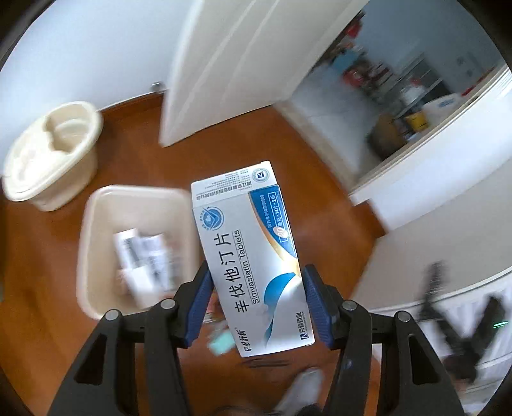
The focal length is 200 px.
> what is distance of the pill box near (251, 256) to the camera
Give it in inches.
4.1
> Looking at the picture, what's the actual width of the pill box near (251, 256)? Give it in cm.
4.9
